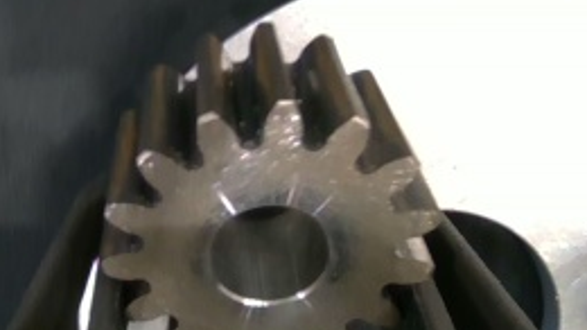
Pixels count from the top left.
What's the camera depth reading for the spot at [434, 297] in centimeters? 9.5 centimetres
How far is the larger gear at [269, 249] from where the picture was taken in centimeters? 10.4 centimetres
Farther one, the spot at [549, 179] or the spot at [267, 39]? the spot at [549, 179]
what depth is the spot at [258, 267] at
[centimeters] 10.2 centimetres
